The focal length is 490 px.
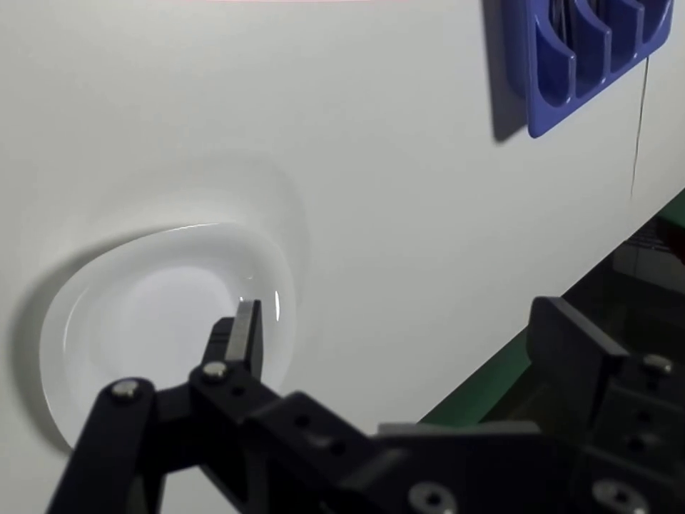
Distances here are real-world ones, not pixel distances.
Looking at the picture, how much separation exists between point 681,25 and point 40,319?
0.934 metres

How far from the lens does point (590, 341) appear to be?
0.444 ft

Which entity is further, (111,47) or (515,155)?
(515,155)

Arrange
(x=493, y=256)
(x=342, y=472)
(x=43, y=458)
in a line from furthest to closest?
1. (x=493, y=256)
2. (x=43, y=458)
3. (x=342, y=472)

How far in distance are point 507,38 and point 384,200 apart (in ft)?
0.730

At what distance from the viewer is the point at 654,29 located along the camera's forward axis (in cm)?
65.2

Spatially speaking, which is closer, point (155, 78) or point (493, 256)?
point (155, 78)

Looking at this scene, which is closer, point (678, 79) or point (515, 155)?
point (515, 155)

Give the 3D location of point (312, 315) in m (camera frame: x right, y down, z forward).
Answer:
(-0.032, 0.062, 0.515)

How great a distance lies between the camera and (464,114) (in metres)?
0.553

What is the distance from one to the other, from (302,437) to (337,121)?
395 millimetres

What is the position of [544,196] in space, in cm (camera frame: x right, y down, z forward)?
(28.2, -8.5, 71.4)

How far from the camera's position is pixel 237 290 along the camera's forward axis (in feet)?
1.419

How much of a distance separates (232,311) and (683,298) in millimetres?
2132

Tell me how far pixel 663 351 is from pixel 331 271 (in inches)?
79.62

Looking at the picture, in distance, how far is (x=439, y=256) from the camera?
2.012 feet

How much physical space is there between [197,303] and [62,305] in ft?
0.385

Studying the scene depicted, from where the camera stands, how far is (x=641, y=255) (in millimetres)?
2200

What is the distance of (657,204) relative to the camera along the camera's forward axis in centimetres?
96.9

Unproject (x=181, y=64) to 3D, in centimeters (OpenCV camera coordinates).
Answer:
(-11.7, -13.9, 34.5)

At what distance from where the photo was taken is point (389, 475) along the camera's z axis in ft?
0.252

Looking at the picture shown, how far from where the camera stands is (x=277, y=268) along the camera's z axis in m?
0.420

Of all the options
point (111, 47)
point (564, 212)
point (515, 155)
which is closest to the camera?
point (111, 47)
